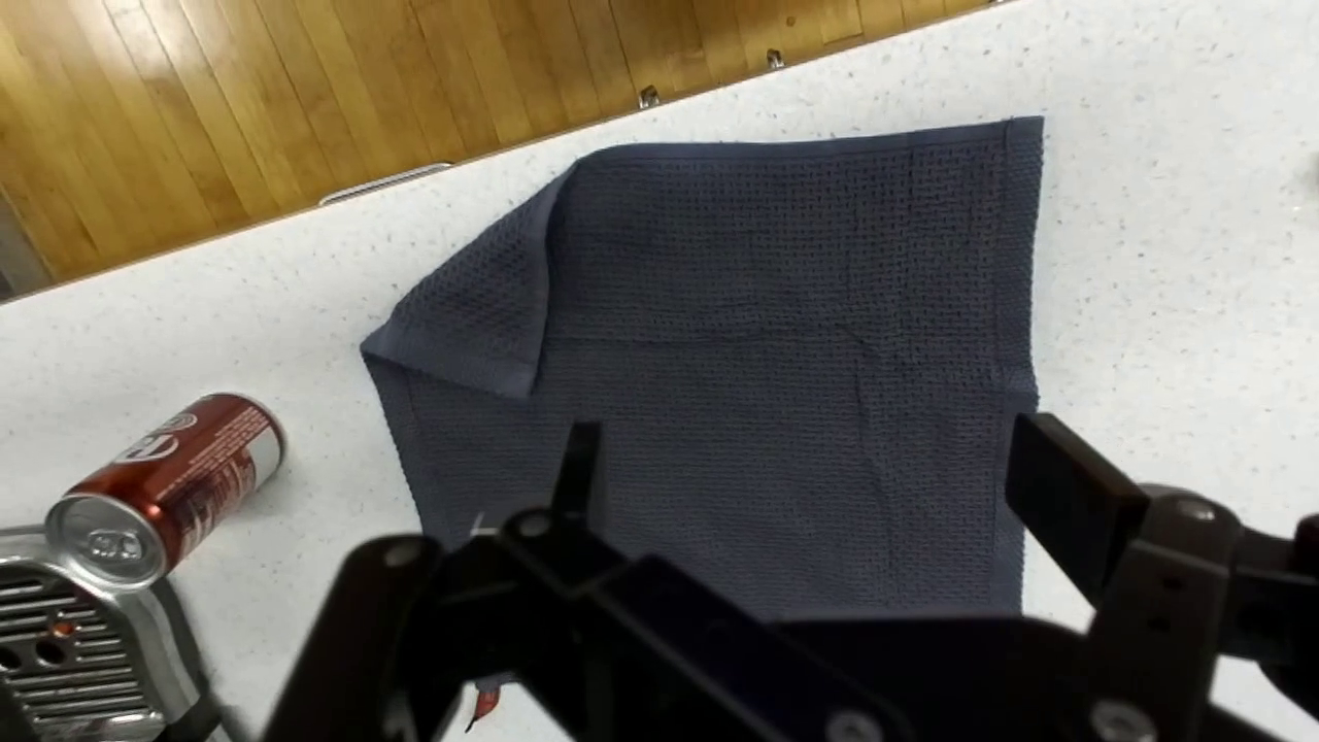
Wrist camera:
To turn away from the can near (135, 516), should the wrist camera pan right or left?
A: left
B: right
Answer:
B: right
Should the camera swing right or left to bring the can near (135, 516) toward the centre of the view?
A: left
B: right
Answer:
A: left
